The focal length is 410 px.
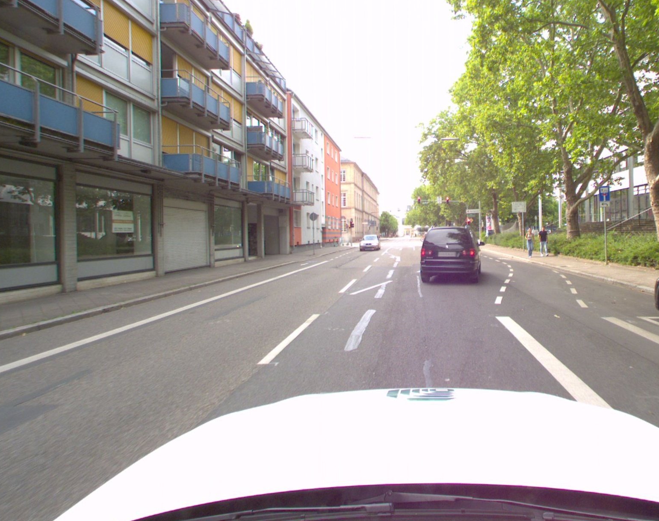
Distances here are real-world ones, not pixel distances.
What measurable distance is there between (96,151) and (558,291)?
1214cm

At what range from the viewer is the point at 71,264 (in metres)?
12.9

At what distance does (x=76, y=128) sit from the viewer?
36.0 feet

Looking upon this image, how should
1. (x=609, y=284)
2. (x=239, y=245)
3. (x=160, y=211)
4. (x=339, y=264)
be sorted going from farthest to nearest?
(x=239, y=245), (x=339, y=264), (x=160, y=211), (x=609, y=284)

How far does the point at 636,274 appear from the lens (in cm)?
1153

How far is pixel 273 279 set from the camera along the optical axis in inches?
631

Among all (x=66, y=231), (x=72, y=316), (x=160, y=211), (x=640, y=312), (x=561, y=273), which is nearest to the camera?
(x=640, y=312)

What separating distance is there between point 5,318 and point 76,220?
426 cm

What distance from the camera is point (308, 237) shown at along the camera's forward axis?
37457mm

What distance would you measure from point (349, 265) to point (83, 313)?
12531 mm

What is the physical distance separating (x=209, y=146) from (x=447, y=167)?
3060 cm

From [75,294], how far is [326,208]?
110 ft

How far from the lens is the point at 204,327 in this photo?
786cm

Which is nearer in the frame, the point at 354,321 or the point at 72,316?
the point at 354,321

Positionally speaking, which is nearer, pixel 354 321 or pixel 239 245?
pixel 354 321

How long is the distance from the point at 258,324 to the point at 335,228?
42.6 m

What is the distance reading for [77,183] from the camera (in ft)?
43.2

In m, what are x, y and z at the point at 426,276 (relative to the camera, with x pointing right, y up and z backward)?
(2.97, -0.49, -12.19)

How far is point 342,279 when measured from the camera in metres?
14.5

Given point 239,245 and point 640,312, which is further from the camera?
point 239,245

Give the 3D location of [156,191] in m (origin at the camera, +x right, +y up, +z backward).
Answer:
(-6.06, 2.53, -16.67)

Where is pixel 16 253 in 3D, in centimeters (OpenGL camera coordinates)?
(-1103, 34, -1789)

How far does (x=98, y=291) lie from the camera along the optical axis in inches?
524
